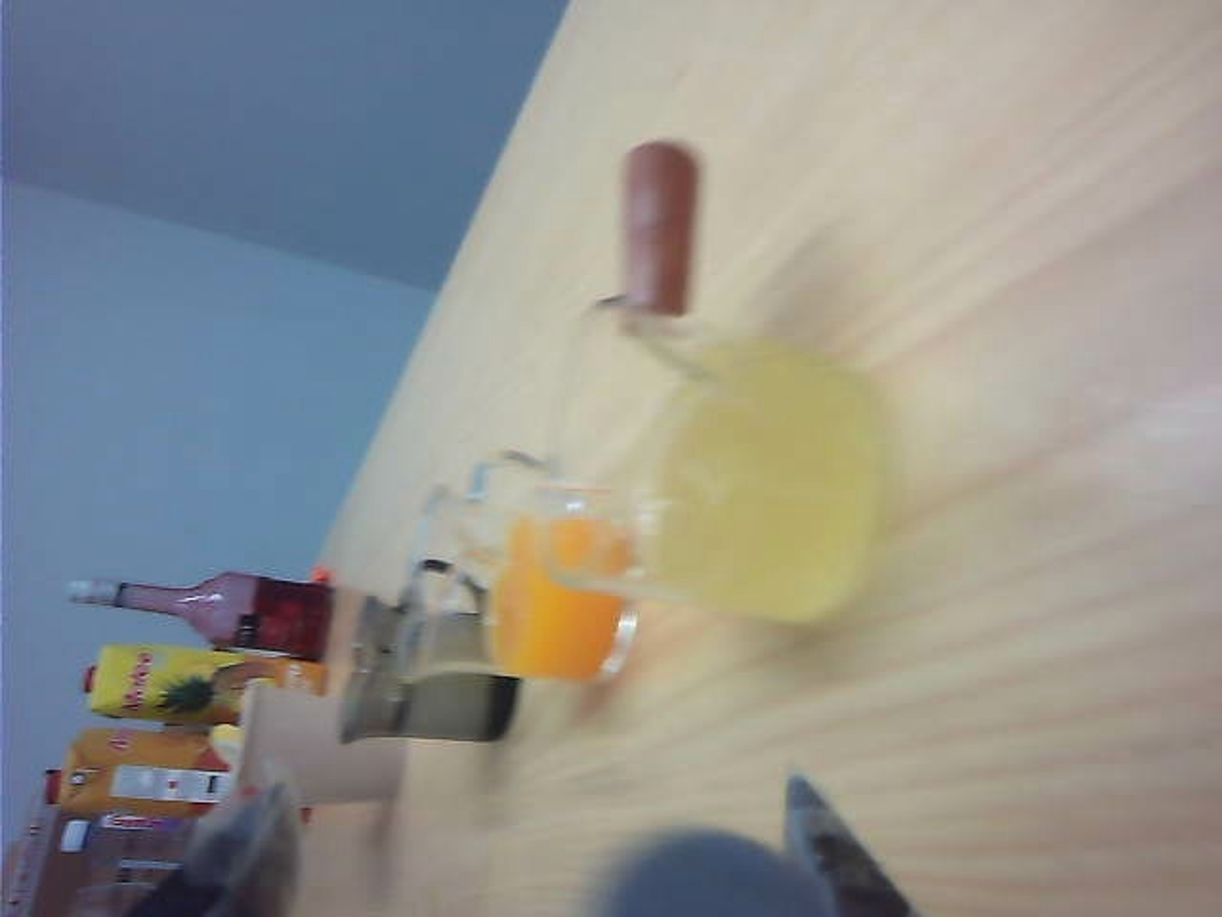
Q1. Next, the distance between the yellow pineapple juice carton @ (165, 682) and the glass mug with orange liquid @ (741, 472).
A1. ~37.7 inches

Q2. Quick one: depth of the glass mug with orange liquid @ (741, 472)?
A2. ~6.3 inches

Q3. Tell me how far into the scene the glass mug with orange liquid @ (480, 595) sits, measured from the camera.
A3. ~11.3 inches

